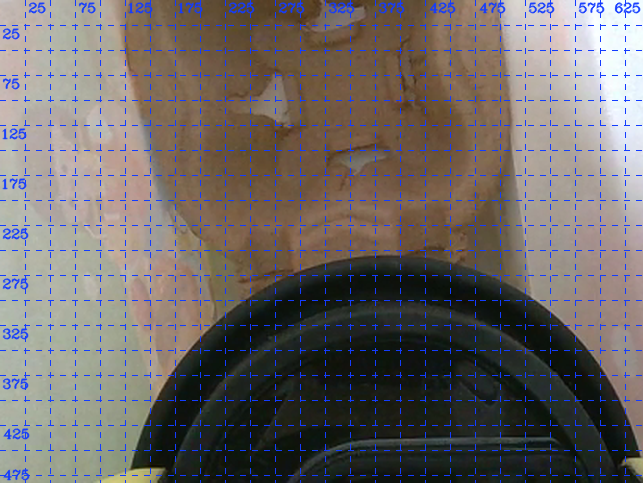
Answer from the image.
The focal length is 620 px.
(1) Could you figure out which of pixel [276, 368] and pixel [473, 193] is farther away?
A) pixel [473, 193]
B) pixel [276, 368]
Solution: A
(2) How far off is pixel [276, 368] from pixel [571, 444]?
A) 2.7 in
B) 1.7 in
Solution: B
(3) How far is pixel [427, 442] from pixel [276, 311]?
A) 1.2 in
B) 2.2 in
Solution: A
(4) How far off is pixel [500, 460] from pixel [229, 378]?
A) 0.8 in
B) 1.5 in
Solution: B
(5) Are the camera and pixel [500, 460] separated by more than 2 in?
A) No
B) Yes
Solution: B
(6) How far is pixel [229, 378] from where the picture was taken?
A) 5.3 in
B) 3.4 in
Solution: B
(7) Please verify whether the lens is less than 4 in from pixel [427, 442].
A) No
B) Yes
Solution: B
